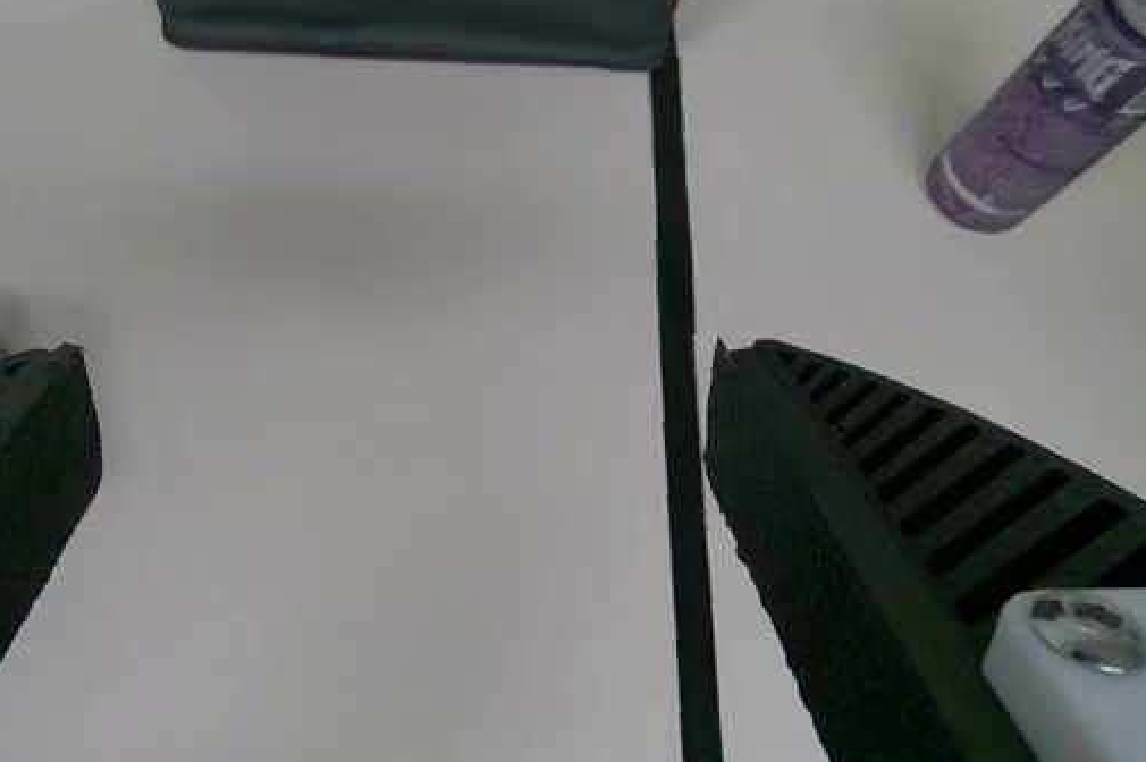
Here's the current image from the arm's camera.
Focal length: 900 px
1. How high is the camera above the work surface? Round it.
43 cm
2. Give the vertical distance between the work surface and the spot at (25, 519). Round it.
33 cm
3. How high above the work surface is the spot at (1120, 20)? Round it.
15 cm
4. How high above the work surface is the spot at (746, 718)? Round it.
0 cm
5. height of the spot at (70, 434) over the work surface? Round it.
32 cm
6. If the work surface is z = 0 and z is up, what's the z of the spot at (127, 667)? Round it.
0 cm
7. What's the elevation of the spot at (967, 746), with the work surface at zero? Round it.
36 cm
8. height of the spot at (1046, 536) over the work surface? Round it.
35 cm
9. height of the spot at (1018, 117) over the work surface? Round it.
8 cm
